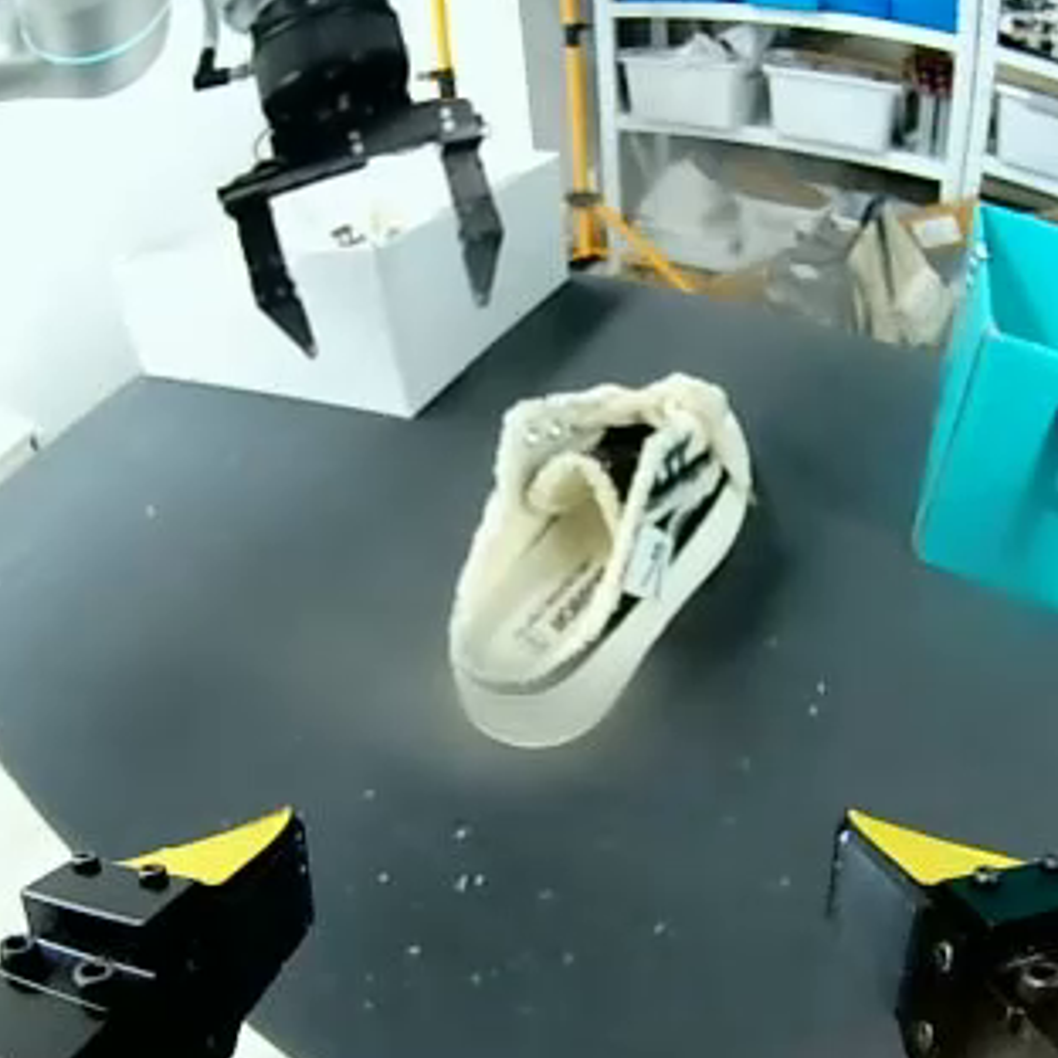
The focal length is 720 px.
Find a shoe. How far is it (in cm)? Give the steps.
Location: (561, 584)
Opposite edges: (478, 525), (696, 588)
Size in pixels = √((696 − 478)² + (588 − 525)²) = 227 px
True size ≈ 11.2 cm
Distance = focal length × true size / size in pixels = 720 × 11.2 / 227 = 35.5 cm
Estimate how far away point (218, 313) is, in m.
0.539
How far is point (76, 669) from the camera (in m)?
0.375
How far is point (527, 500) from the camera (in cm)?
35.0
